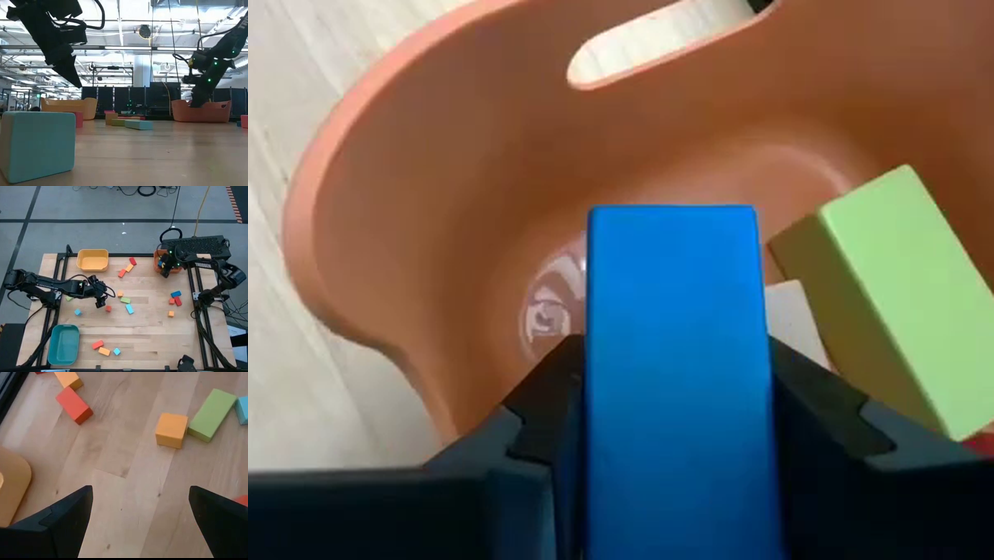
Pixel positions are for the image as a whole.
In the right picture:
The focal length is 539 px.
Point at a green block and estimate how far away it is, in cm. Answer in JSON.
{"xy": [912, 297], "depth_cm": 11.8}
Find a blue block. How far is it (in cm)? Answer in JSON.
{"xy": [675, 363], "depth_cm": 8.1}
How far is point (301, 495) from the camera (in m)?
0.036
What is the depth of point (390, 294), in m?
0.089
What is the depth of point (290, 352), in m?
0.131
